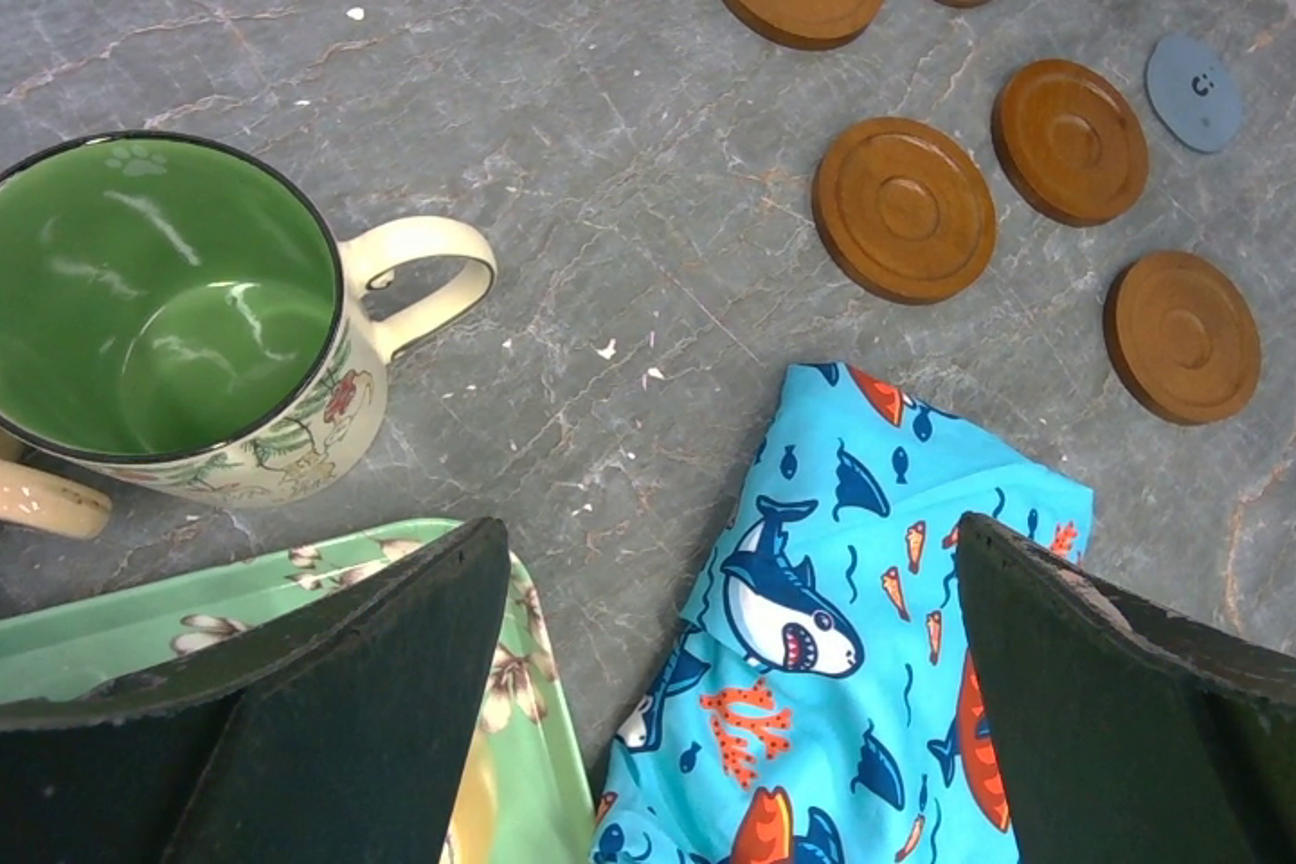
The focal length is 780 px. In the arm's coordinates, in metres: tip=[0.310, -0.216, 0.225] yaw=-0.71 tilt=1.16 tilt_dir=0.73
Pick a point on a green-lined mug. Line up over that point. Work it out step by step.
Green-lined mug: at (177, 350)
Where the gripper would land: (599, 595)
Error right in the image ≈ -0.174 m
Error up in the image ≈ 0.094 m
Image right, in the arm's axes = (cos(yaw), sin(yaw)) = (cos(-0.71), sin(-0.71)) = (0.758, -0.652)
Image up, in the arm's axes = (-sin(yaw), cos(yaw)) = (0.652, 0.758)
Move = error right × image right + error up × image up = -0.174 × (0.758, -0.652) + 0.094 × (0.652, 0.758) = (-0.071, 0.185) m
Target = tip + move = (0.310, -0.216) + (-0.071, 0.185) = (0.239, -0.031) m
Length of the move = √((-0.071)² + 0.185²) = 0.198 m
Lined up before the move (within 0.02 m)? 0.198 ≥ 0.02, so no
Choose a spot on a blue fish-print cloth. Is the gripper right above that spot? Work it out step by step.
Blue fish-print cloth: at (785, 742)
Where the gripper would land: (599, 595)
Error right in the image ≈ 0.077 m
Error up in the image ≈ -0.062 m
Image right, in the arm's axes = (cos(yaw), sin(yaw)) = (cos(-0.71), sin(-0.71)) = (0.758, -0.652)
Image up, in the arm's axes = (-sin(yaw), cos(yaw)) = (0.652, 0.758)
Move = error right × image right + error up × image up = 0.077 × (0.758, -0.652) + (-0.062) × (0.652, 0.758) = (0.018, -0.097) m
Target = tip + move = (0.310, -0.216) + (0.018, -0.097) = (0.328, -0.313) m
Length of the move = √(0.018² + (-0.097)²) = 0.099 m
Lined up (within 0.02 m)? 0.099 ≥ 0.02, so no
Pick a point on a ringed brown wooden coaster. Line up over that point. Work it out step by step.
Ringed brown wooden coaster: at (1066, 130)
Where the gripper would land: (599, 595)
Error right in the image ≈ 0.276 m
Error up in the image ≈ 0.285 m
Image right, in the arm's axes = (cos(yaw), sin(yaw)) = (cos(-0.71), sin(-0.71)) = (0.758, -0.652)
Image up, in the arm's axes = (-sin(yaw), cos(yaw)) = (0.652, 0.758)
Move = error right × image right + error up × image up = 0.276 × (0.758, -0.652) + 0.285 × (0.652, 0.758) = (0.395, 0.036) m
Target = tip + move = (0.310, -0.216) + (0.395, 0.036) = (0.705, -0.180) m
Length of the move = √(0.395² + 0.036²) = 0.397 m
Lined up before the move (within 0.02 m)? 0.397 ≥ 0.02, so no
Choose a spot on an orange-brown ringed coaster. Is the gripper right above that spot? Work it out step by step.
Orange-brown ringed coaster: at (902, 207)
Where the gripper would land: (599, 595)
Error right in the image ≈ 0.158 m
Error up in the image ≈ 0.212 m
Image right, in the arm's axes = (cos(yaw), sin(yaw)) = (cos(-0.71), sin(-0.71)) = (0.758, -0.652)
Image up, in the arm's axes = (-sin(yaw), cos(yaw)) = (0.652, 0.758)
Move = error right × image right + error up × image up = 0.158 × (0.758, -0.652) + 0.212 × (0.652, 0.758) = (0.258, 0.058) m
Target = tip + move = (0.310, -0.216) + (0.258, 0.058) = (0.568, -0.158) m
Length of the move = √(0.258² + 0.058²) = 0.264 m
Lined up (within 0.02 m)? 0.264 ≥ 0.02, so no
